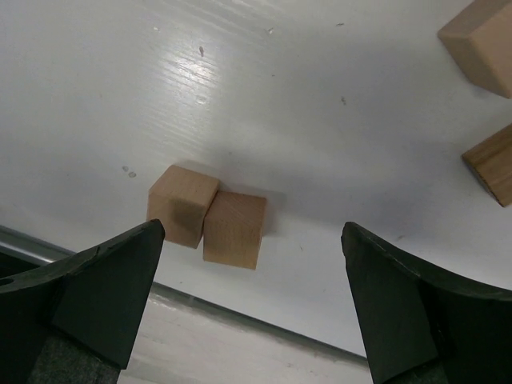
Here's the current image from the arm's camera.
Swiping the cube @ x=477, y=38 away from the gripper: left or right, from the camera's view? right
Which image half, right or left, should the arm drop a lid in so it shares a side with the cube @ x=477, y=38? right
